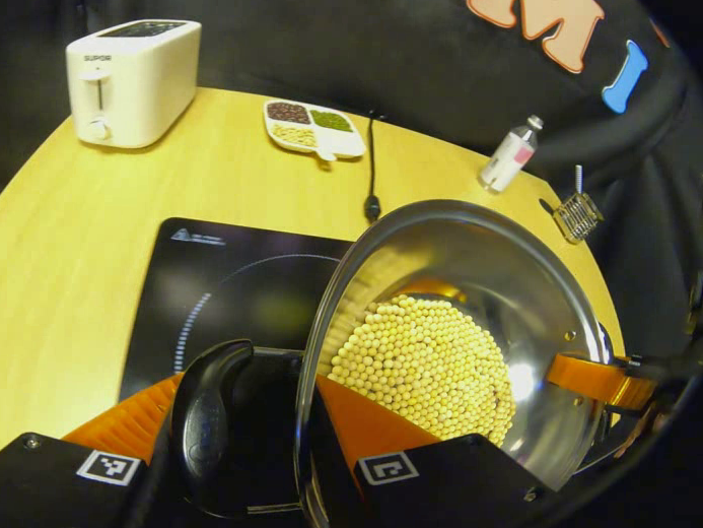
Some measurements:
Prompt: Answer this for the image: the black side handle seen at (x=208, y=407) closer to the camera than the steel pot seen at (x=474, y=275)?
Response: yes

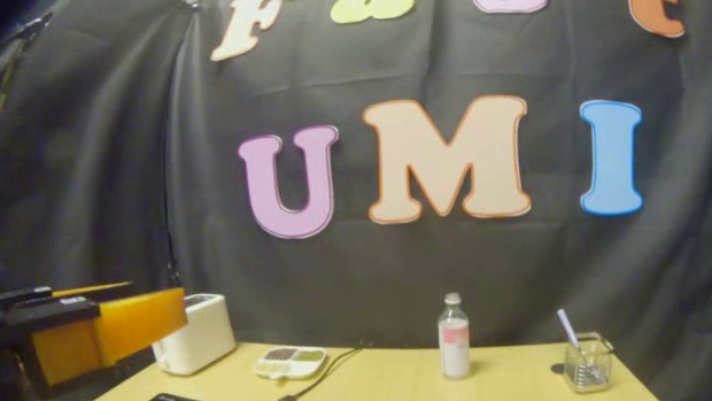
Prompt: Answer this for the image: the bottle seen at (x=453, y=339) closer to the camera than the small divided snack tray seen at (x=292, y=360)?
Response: yes

